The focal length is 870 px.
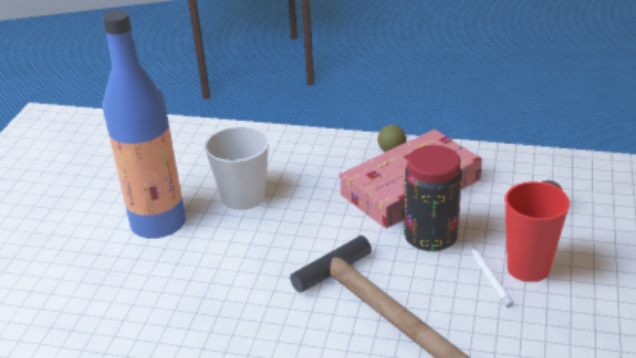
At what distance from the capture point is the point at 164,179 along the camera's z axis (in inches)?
44.00

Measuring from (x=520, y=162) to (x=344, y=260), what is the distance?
0.342m

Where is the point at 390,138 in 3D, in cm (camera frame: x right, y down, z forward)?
(10.5, -5.8, 126.8)

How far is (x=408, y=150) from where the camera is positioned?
123.3 centimetres

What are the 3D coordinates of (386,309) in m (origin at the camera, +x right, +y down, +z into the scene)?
(0.078, 0.150, 1.000)

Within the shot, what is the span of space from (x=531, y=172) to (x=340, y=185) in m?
0.275

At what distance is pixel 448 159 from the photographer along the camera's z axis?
41.71 inches

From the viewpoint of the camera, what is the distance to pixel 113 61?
1.038 meters

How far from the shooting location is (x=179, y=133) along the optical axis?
4.496 feet

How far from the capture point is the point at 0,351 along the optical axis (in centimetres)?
100.6

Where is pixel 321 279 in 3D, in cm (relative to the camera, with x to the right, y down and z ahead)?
(0.5, 12.2, 106.2)

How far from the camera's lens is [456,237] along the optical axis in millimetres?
1113

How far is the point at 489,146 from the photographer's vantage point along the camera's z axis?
1301 mm

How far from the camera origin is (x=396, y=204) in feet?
3.744

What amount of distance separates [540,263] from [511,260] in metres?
0.035
